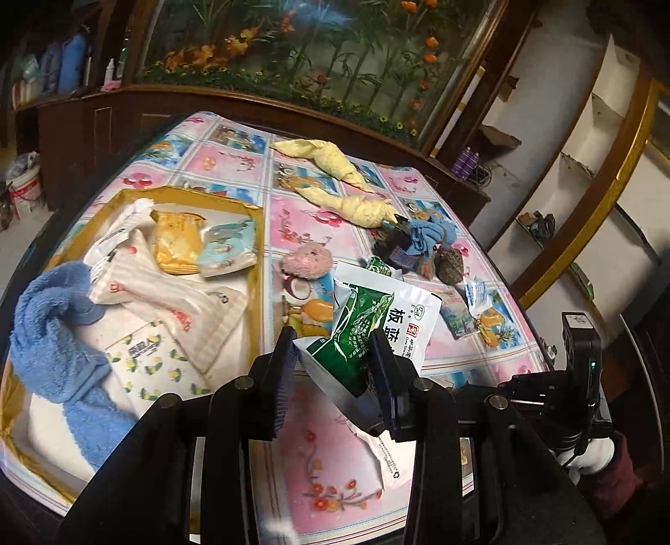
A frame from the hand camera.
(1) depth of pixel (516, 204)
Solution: It's 137.1cm away.
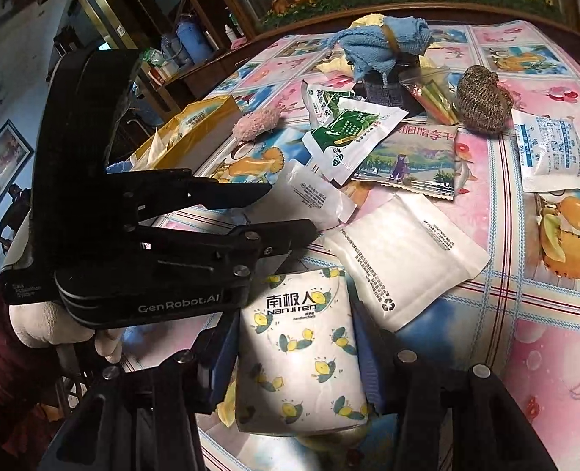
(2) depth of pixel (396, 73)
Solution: It's 17.6cm away.
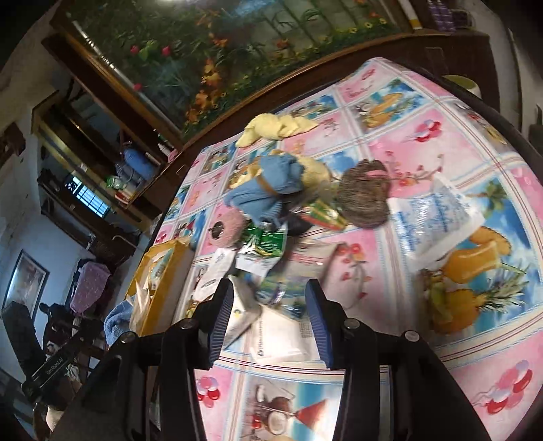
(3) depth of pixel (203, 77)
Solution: It's 102.8cm away.
